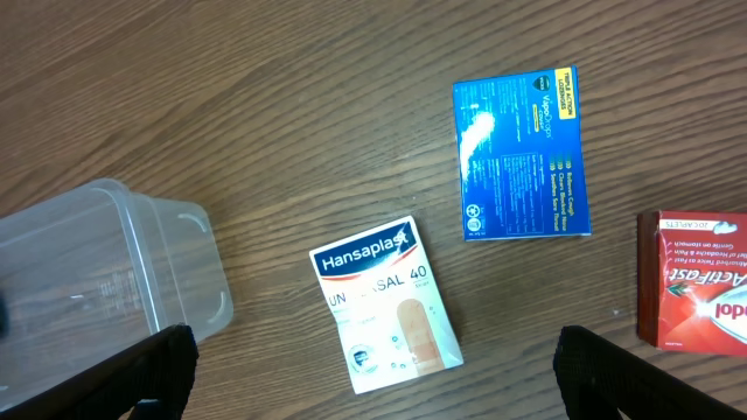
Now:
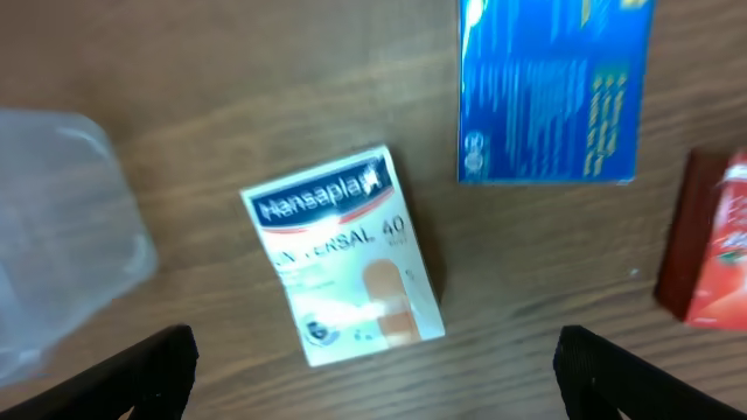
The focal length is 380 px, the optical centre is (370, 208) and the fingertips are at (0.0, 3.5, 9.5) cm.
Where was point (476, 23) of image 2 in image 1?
[467, 133]
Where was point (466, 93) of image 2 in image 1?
[464, 178]
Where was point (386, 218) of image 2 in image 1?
[413, 267]
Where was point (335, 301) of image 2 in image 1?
[376, 333]
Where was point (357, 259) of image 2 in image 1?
[392, 299]
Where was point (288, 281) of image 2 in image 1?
[339, 318]
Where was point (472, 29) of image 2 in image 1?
[465, 137]
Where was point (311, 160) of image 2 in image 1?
[357, 230]
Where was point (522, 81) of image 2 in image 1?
[501, 168]
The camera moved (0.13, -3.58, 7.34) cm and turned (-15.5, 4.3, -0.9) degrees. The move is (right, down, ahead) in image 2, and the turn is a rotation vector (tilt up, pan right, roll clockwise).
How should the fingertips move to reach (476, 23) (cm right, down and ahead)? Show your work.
Same point in image 1: (467, 133)
Lens distortion: small
Corrected for the turn = (467, 133) rotated by (15.5, -4.3, 0.9) degrees = (447, 21)
Disparity in x = 447 - 476 = -29 px
Pixels from centre = 447 - 370 = 77 px
Depth = (focal length * move right - pixels from centre * move ahead) / disparity = (380 * 0.13 - 77 * 7.34) / (-29) = (49.4 - 565.18) / (-29) = -515.78 / (-29) = 17.8 cm
Right of the camera = (x - centre x) * depth / focal length = (476 - 370) * 17.8 / 380 = 5.0 cm
Down from the camera = (y - centre y) * depth / focal length = (23 - 208) * 17.8 / 380 = -8.7 cm
Offset = (right, down, depth) - fingertips = (5.0, -8.7, 17.8) - (0.0, 3.5, 9.5) = (5.0, -12.2, 8.3) cm
If I closed now, would that point be between the fingertips? no
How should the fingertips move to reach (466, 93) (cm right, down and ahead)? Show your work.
Same point in image 1: (464, 178)
Lens distortion: small
Corrected for the turn = (464, 178) rotated by (15.5, -4.3, 0.9) degrees = (440, 72)
Disparity in x = 440 - 466 = -26 px
Pixels from centre = 440 - 370 = 70 px
Depth = (focal length * move right - pixels from centre * move ahead) / disparity = (380 * 0.13 - 70 * 7.34) / (-26) = (49.4 - 513.8) / (-26) = -464.4 / (-26) = 17.9 cm
Right of the camera = (x - centre x) * depth / focal length = (466 - 370) * 17.9 / 380 = 4.5 cm
Down from the camera = (y - centre y) * depth / focal length = (93 - 208) * 17.9 / 380 = -5.4 cm
Offset = (right, down, depth) - fingertips = (4.5, -5.4, 17.9) - (0.0, 3.5, 9.5) = (4.5, -8.9, 8.4) cm
If I closed now, would that point be between the fingertips? no
